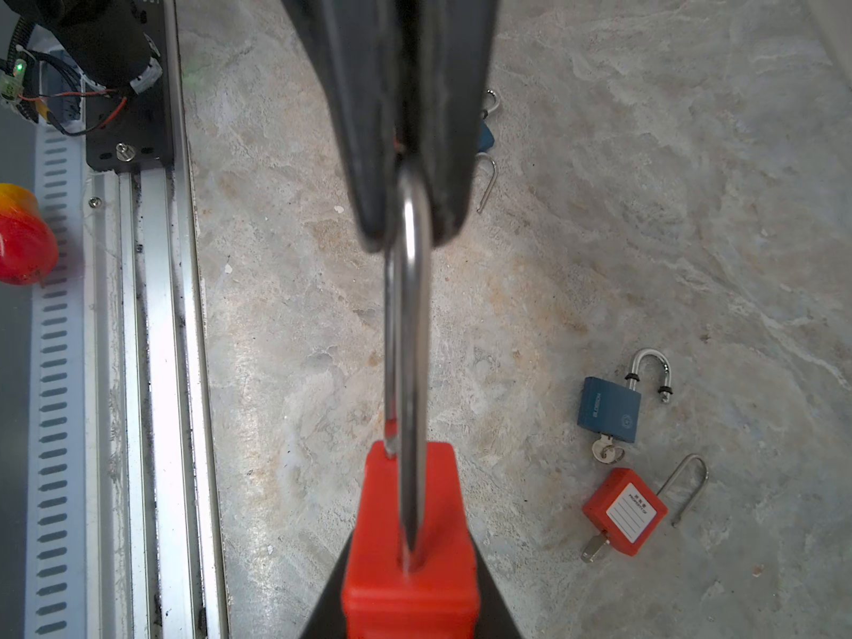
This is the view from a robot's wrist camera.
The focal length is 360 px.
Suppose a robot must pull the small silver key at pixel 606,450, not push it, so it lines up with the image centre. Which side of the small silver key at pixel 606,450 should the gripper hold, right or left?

left

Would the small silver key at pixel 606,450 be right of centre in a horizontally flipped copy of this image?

no

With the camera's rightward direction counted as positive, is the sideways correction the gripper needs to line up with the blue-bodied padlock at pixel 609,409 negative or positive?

positive

